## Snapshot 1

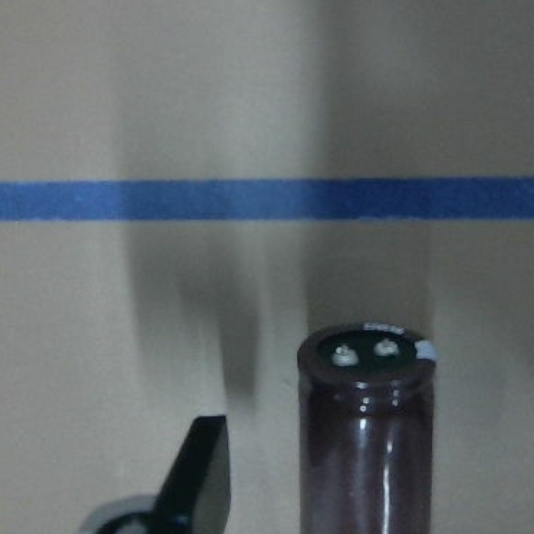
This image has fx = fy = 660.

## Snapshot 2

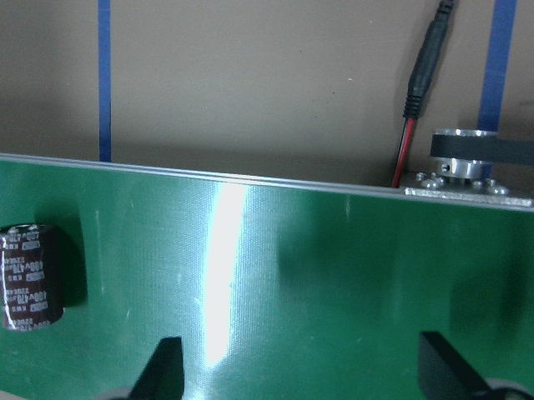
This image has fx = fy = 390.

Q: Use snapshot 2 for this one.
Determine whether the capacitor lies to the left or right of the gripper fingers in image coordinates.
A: left
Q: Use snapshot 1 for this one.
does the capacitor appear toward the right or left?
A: right
